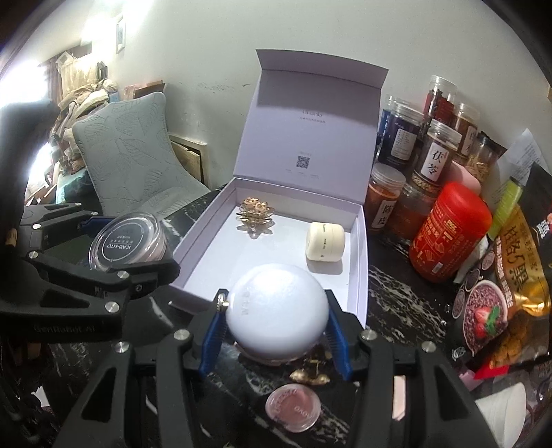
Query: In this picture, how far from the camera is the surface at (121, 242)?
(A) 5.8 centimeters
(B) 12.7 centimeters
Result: B
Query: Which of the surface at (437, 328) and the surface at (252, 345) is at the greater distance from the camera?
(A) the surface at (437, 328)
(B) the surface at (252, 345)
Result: A
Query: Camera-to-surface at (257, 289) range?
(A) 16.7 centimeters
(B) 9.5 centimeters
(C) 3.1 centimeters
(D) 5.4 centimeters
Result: B
